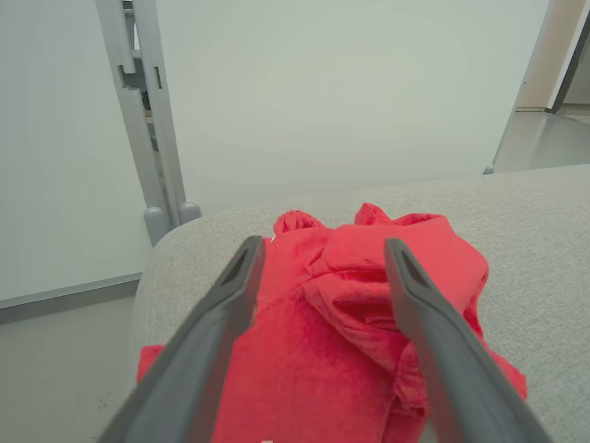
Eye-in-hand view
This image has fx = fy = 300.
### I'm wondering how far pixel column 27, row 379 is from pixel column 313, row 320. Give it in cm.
74.6 cm

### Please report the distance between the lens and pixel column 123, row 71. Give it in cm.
55.3 cm

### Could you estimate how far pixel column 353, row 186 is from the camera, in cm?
83.1 cm

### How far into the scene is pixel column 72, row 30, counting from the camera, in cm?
50.4 cm

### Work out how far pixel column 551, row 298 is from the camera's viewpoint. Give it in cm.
25.4 cm

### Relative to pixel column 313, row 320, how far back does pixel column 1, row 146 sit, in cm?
39.3 cm

